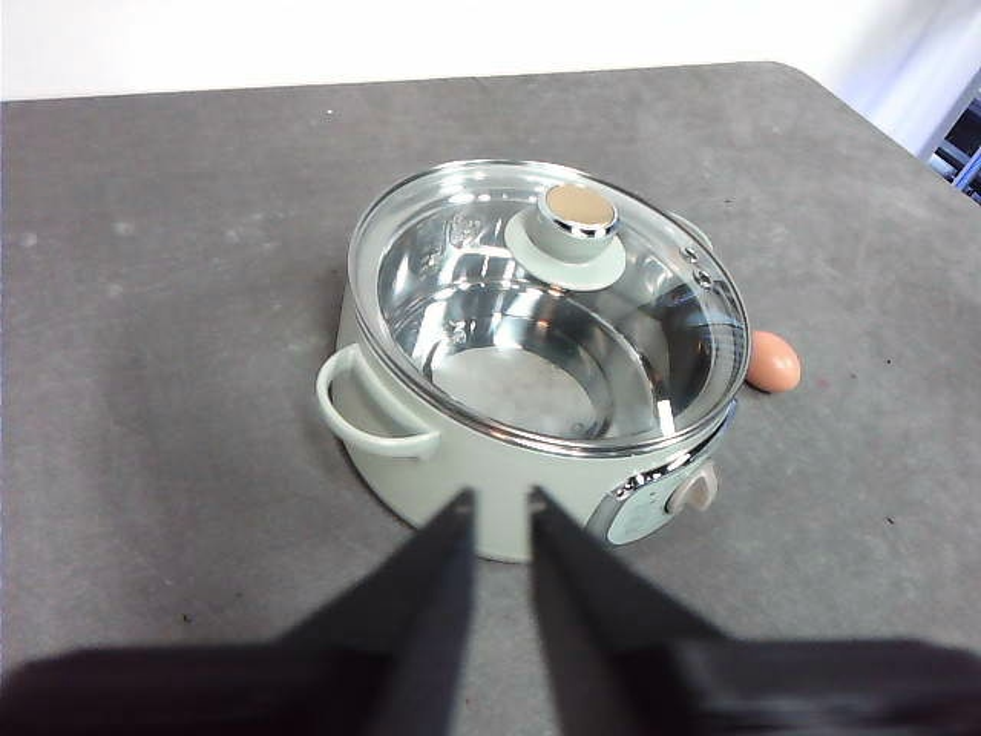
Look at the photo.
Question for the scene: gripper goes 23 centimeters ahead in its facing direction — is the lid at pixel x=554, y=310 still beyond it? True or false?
true
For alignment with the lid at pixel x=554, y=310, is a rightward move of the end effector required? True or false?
true
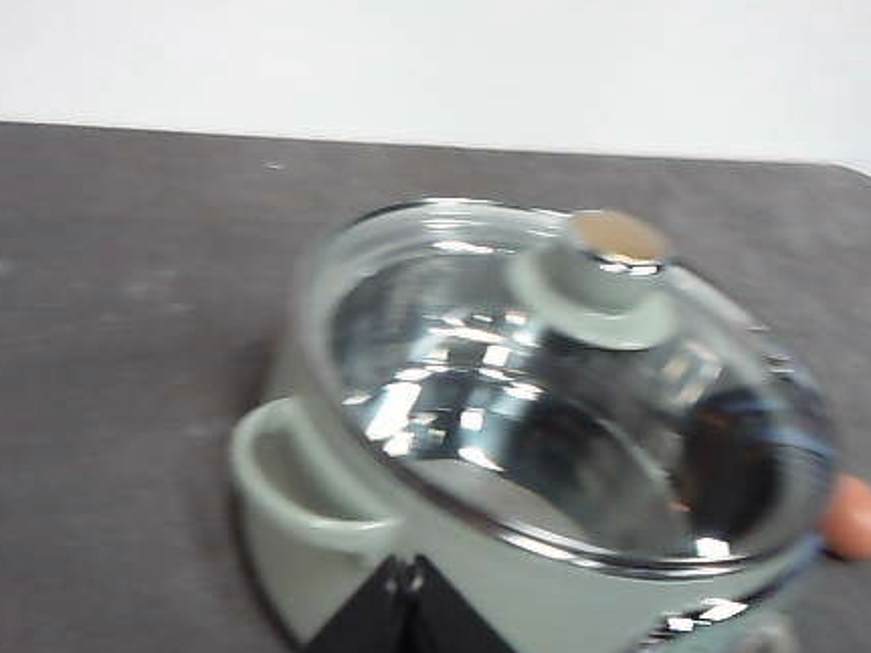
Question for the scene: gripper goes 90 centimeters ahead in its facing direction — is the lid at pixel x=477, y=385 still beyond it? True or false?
false
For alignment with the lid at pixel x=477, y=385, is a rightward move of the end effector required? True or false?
true
